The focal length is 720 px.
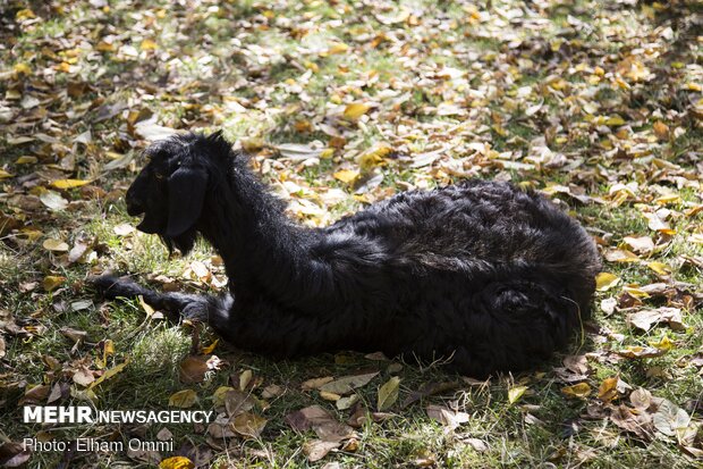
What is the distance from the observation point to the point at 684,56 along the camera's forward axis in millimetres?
7086

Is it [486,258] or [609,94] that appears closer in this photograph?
[486,258]

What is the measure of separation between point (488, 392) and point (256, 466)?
1148mm

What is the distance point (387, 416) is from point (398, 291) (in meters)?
0.62

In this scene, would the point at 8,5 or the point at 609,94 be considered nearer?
the point at 609,94

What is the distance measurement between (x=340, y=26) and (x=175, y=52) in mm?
1901

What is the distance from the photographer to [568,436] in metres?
3.26

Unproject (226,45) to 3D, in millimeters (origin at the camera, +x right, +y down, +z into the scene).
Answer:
(-1323, -1987, 7586)

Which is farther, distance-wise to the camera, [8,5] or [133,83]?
[8,5]

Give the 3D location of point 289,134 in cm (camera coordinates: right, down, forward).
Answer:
(-52, -84, 604)

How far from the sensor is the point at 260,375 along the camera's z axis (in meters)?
3.71

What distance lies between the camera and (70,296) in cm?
417

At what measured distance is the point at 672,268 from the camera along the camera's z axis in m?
4.30

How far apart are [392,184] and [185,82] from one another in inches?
102

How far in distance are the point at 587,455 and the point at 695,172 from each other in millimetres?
2979

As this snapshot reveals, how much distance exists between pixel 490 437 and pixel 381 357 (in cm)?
75

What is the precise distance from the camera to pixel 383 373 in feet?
12.1

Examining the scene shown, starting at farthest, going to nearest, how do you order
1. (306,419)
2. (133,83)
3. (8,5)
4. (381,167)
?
(8,5)
(133,83)
(381,167)
(306,419)

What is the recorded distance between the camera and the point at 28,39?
7.28m

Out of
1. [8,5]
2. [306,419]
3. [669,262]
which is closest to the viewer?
[306,419]

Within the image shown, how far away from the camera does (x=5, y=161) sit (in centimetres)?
538

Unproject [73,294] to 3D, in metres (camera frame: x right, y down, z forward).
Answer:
(-1.62, 0.35, 4.19)

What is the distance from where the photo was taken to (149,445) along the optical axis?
127 inches
